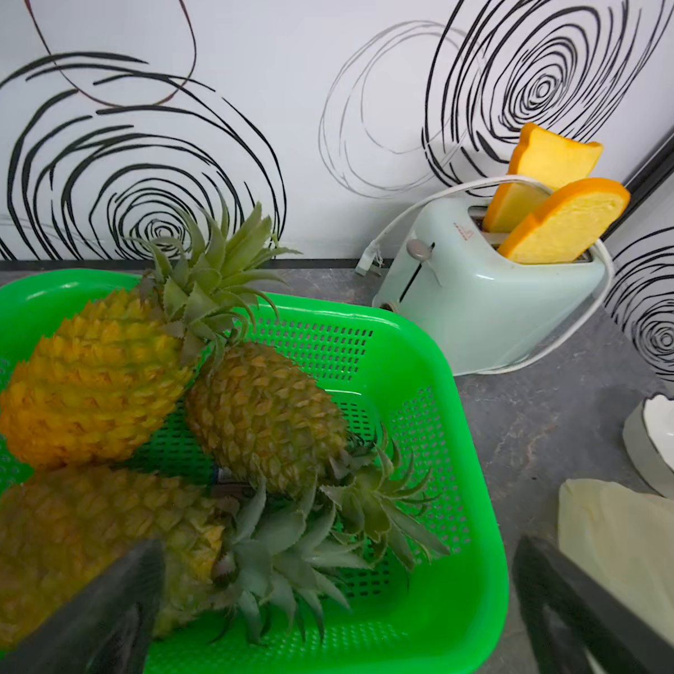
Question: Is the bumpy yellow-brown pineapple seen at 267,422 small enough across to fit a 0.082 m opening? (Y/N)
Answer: N

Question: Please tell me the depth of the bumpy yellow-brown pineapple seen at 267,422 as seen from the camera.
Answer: 0.276 m

